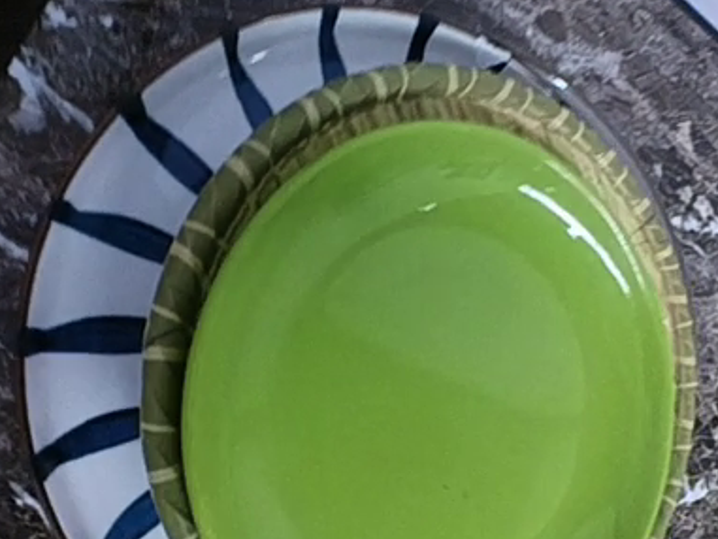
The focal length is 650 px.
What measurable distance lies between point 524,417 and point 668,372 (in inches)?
2.32

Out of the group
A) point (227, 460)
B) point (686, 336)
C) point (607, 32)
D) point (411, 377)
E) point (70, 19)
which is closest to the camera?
point (227, 460)

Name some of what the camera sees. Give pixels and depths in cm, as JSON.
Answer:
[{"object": "radial-patterned plate", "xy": [93, 270], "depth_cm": 14.2}, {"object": "lime-green plate", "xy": [430, 402], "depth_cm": 15.5}]

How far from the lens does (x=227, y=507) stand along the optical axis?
128 millimetres

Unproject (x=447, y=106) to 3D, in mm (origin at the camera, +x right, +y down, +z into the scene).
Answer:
(23, -44, 170)

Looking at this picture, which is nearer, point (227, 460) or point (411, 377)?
point (227, 460)

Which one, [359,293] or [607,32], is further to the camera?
[607,32]

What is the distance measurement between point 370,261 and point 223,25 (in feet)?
0.32

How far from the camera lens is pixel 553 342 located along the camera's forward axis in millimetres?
173

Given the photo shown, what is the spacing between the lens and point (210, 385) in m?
0.13

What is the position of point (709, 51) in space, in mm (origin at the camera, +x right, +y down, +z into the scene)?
(179, -116, 289)

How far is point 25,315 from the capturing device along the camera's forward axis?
12.7 centimetres

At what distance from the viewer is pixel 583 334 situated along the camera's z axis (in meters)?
0.18

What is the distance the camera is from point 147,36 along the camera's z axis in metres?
0.18

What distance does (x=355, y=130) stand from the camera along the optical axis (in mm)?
153

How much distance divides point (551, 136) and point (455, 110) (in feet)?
0.11

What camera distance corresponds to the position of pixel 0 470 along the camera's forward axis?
0.507 feet

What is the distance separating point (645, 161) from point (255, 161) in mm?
188
